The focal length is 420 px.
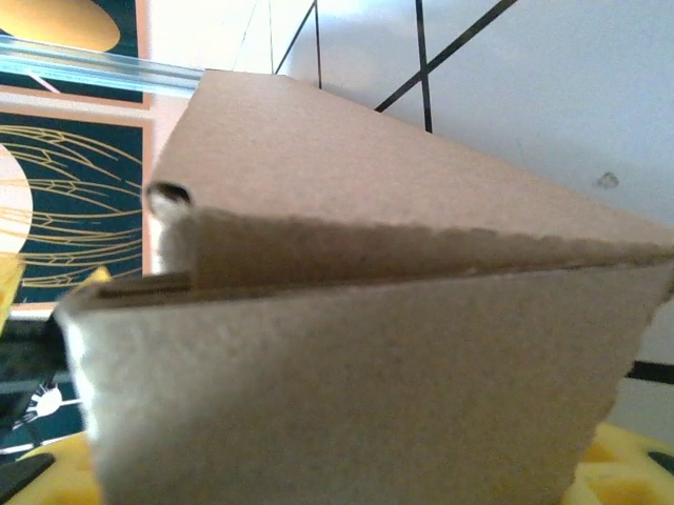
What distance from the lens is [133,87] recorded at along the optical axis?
2.380 ft

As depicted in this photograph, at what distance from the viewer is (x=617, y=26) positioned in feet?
0.296

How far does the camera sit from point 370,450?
5.6cm

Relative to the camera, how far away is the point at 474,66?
0.427 feet

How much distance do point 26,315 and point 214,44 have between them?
524mm

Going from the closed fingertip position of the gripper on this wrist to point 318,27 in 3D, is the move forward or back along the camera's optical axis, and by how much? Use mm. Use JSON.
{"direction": "forward", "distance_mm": 156}

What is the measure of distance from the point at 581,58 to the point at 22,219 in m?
0.786

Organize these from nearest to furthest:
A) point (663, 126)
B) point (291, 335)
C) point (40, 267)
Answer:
point (291, 335) → point (663, 126) → point (40, 267)

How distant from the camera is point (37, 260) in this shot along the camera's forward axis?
25.76 inches

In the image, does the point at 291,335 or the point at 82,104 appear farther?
the point at 82,104

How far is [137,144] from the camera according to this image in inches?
28.83

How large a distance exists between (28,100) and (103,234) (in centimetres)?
24.5

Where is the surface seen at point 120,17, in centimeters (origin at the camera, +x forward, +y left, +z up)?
(60.9, 32.0, 35.5)

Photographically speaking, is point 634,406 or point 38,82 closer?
point 634,406

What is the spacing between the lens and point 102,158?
2.319 ft

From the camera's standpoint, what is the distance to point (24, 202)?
0.656m

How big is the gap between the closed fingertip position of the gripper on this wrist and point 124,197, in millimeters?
734

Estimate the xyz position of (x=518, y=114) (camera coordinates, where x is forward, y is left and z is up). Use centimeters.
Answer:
(11.5, -5.1, 4.0)

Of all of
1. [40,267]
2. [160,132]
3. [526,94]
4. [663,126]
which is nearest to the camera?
[663,126]

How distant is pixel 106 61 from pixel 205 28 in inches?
7.78

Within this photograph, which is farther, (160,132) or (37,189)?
(160,132)

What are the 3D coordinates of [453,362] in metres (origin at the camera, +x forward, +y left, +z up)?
(0.056, -0.016, -0.014)

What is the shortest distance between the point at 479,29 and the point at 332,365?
122mm

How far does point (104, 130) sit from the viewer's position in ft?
2.341

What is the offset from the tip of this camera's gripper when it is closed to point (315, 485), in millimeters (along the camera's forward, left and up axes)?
(-39, 5, 4)

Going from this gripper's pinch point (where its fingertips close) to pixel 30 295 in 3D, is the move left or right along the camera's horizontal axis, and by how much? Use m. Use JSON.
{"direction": "left", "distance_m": 0.483}

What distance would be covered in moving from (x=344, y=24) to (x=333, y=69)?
0.076 ft
